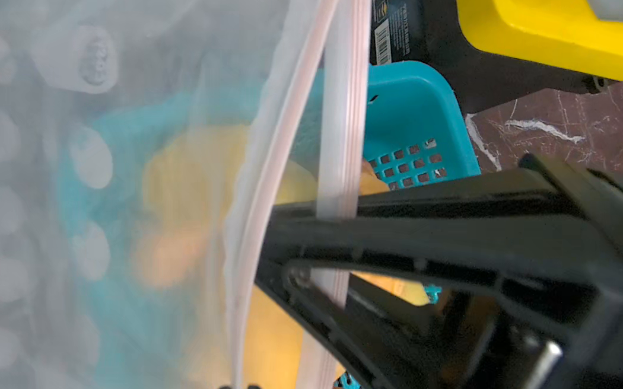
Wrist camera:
Need the closer of the spot at pixel <559, 48> and the spot at pixel <395, 362> to the camera. Answer: spot at pixel <395, 362>
Need the closer of the spot at pixel <401, 152> and the spot at pixel <479, 152> to the camera. Answer: spot at pixel <401, 152>
Need the closer of the spot at pixel <566, 385> and the spot at pixel <492, 1> to the camera. Answer: spot at pixel <566, 385>
is the spot at pixel <394, 48> closer than 750 millimeters to the camera Answer: Yes.
What is the distance between the spot at pixel <395, 362> and the spot at pixel <559, 48>, measured point to point (millimeters)? Answer: 256
How far apart are the spot at pixel <492, 1> and the spot at pixel <394, 48> in real space, point to point (millimeters)? Answer: 99
how far the spot at pixel <401, 152> from the spot at pixel <479, 152>
Give it in millimeters. Answer: 172
